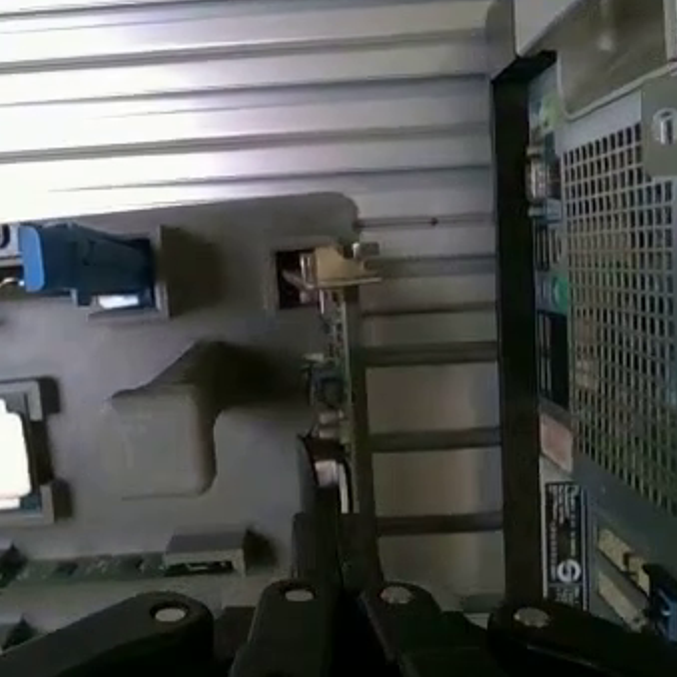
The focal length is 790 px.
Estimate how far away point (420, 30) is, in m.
0.346
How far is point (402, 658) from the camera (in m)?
0.092
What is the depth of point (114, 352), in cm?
35.6
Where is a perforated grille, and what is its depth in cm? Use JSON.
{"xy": [616, 204], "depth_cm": 24.6}
